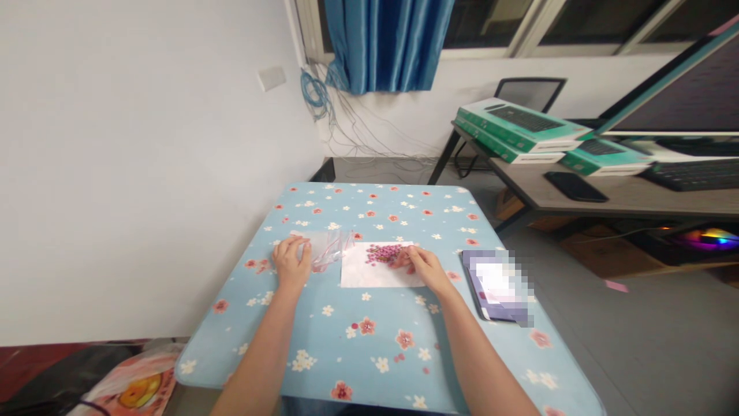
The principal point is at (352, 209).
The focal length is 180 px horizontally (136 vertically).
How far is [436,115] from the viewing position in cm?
170.2

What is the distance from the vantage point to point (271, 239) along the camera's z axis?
46.4 cm

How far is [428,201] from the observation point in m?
0.550

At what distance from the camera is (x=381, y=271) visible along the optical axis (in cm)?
38.8

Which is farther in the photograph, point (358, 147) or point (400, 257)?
point (358, 147)

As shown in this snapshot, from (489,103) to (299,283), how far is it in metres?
1.152

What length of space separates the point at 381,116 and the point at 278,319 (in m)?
2.044

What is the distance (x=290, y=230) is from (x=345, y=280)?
22.0 cm

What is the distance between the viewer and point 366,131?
1.853 meters

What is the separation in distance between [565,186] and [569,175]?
0.081m

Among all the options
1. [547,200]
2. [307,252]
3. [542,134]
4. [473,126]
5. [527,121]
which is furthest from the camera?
[473,126]

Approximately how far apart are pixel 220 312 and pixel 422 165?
2.046 m

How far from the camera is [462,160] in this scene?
6.041 ft

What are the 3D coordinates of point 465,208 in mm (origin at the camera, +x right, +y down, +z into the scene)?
(320, -2, 523)

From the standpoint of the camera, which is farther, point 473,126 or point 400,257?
point 473,126

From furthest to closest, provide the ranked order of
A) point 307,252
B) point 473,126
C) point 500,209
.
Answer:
point 500,209 → point 473,126 → point 307,252

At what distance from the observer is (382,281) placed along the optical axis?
0.370m

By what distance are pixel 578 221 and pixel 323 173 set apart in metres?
1.624

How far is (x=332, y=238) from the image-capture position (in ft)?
1.414

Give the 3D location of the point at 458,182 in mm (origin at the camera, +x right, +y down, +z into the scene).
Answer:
(988, -338, 1732)

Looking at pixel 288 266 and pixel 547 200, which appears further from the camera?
pixel 547 200

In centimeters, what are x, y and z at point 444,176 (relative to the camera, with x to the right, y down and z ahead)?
(95.3, -45.9, 191.0)

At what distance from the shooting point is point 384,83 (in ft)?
4.619
